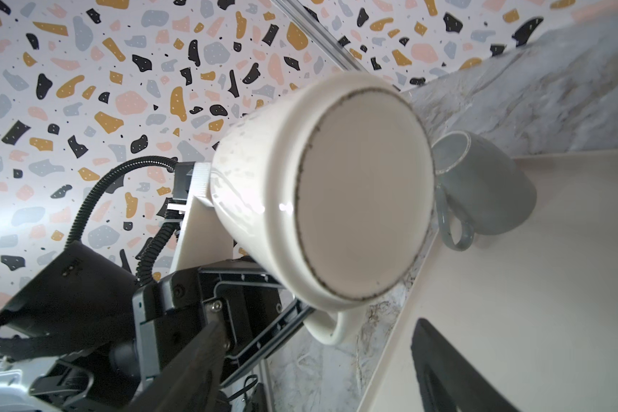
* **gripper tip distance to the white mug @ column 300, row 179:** 63 mm
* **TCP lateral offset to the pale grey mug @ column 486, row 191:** right by 164 mm
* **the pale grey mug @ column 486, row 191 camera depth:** 237 mm
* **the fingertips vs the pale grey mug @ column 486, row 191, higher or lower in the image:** lower
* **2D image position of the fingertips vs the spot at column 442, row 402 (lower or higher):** higher
